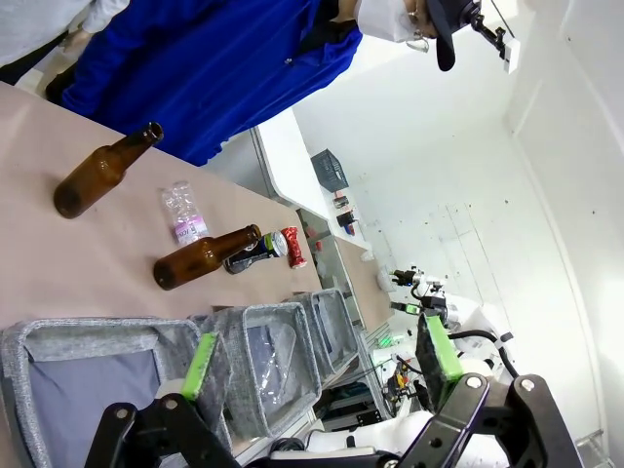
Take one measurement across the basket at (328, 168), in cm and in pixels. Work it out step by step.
Actual span ~ 26.7 cm
Edges: (321, 152), (336, 190)
Span in pixels = sqrt((336 - 321)**2 + (190 - 152)**2) = 41 px
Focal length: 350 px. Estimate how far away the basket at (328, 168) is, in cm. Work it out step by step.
Depth = focal length * actual span / span in pixels = 350 * 26.7 / 41 = 227.9 cm
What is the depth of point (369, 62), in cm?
207.7
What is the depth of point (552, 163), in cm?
268.2
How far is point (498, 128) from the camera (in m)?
3.253
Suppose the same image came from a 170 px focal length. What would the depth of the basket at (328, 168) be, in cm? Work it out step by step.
Depth = focal length * actual span / span in pixels = 170 * 26.7 / 41 = 110.7 cm
